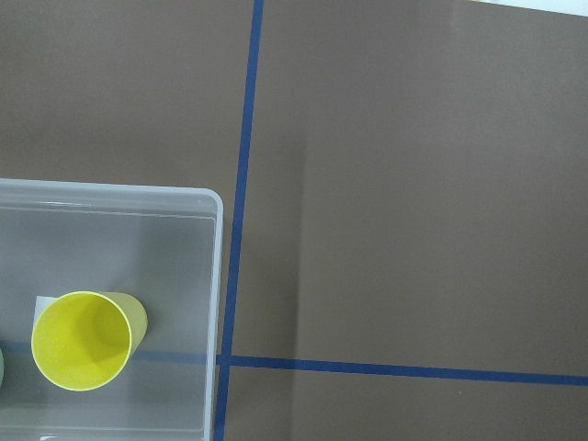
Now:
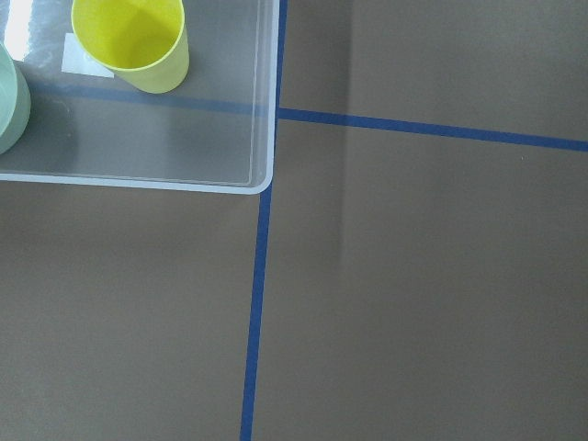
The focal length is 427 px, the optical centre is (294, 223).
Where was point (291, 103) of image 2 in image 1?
[244, 349]
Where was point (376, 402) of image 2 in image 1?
out of view
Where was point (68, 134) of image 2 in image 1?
[37, 390]
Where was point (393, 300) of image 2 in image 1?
out of view
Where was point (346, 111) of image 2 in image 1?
[294, 356]
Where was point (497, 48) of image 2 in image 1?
[437, 288]
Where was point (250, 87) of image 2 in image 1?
[204, 338]
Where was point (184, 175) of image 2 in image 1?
[142, 424]
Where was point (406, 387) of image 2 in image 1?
out of view
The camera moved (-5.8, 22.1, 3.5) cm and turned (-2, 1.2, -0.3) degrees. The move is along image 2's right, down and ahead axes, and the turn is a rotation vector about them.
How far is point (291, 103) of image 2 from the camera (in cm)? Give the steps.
Match in image 1: (244, 349)
Lens distortion: small
With the camera's turn undone = (244, 349) rotated by (2, -1.2, 0.3) degrees = (235, 333)
Disparity in y = 333 - 103 = 230 px
Pixels from centre = 333 - 223 = 110 px
Depth = (focal length * move down - pixels from centre * move ahead) / disparity = (427 * 22.1 - 110 * 3.5) / 230 = (9436.7 - 385) / 230 = 9051.7 / 230 = 39.4 cm
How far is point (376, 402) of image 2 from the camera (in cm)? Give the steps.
Match in image 1: out of view, so can't triangulate
Depth by eye: about 39.0 cm
